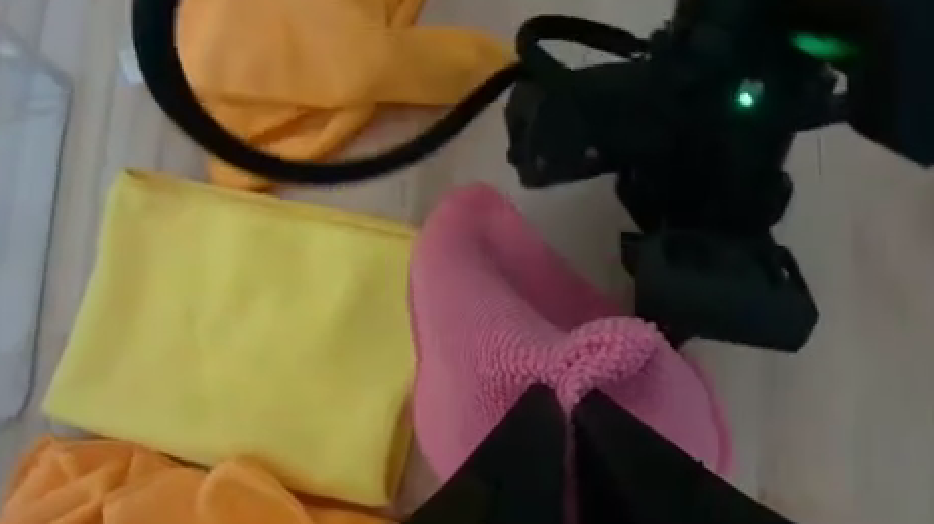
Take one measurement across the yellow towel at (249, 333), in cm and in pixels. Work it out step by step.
Actual span ≈ 14.0 cm
Edges: (217, 462), (283, 200)
Span in the image = √((283 - 217)² + (462 - 200)²) = 270 px
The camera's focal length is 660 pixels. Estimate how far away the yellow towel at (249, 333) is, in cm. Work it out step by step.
Distance from the camera = focal length · actual span / span in the image = 660 · 14.0 / 270 = 34.2 cm
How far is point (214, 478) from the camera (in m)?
0.32
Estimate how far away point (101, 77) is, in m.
0.39
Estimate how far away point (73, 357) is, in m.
0.34
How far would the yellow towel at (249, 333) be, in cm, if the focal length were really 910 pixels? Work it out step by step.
Distance from the camera = focal length · actual span / span in the image = 910 · 14.0 / 270 = 47.2 cm
